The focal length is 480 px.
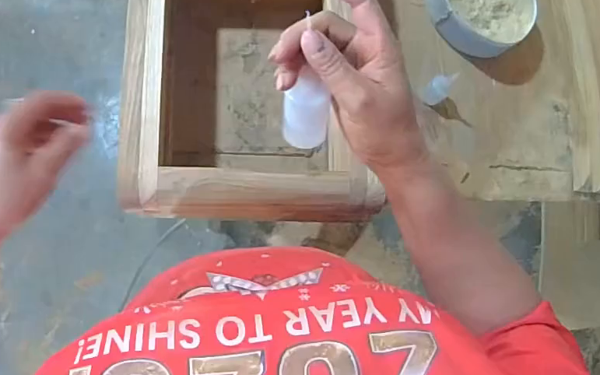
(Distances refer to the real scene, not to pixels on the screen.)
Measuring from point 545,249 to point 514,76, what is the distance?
34.90 inches

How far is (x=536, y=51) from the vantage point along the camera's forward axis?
76.7 centimetres

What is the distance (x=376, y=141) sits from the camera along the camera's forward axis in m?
0.320

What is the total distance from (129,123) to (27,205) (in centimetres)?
22.4

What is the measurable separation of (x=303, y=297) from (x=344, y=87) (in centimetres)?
13.6

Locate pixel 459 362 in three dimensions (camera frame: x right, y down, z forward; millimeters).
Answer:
(95, 96, 249)

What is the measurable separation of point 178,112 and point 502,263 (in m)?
0.467

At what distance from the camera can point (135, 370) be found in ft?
0.782

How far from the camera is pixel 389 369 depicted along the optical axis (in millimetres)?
248

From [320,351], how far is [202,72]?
500 millimetres

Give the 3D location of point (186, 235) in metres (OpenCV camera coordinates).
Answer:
(-0.318, 0.138, 1.326)

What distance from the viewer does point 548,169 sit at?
74.5 cm

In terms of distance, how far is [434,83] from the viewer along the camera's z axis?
2.225ft

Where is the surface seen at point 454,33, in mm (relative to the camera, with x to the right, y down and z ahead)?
(247, -230, 685)

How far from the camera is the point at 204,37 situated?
26.14 inches

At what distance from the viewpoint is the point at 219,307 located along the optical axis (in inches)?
11.32

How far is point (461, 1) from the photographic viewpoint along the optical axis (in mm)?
700
